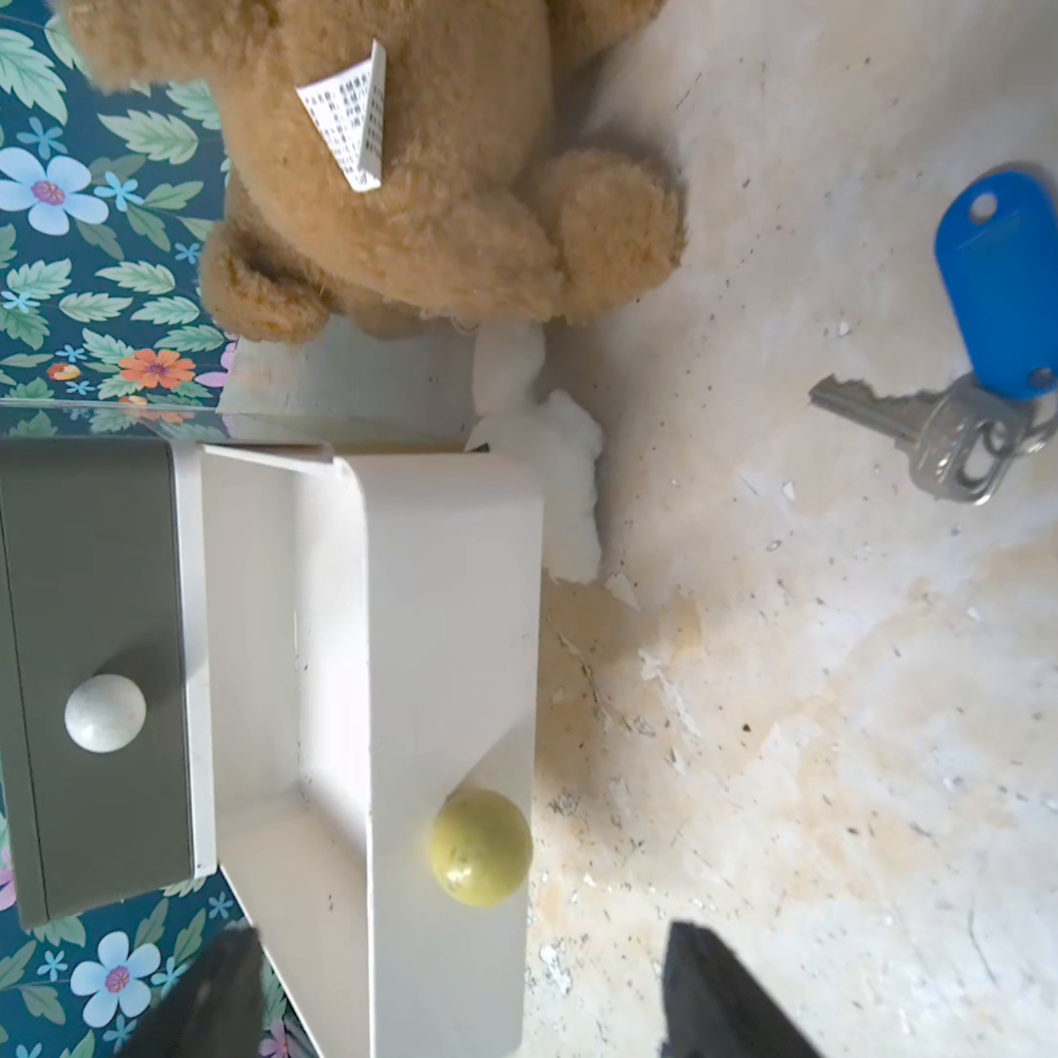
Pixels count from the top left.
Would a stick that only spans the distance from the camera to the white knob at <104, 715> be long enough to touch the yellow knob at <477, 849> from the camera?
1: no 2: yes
2
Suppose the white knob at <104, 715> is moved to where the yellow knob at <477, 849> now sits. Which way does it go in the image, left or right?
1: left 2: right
2
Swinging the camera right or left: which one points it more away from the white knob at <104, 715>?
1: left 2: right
2
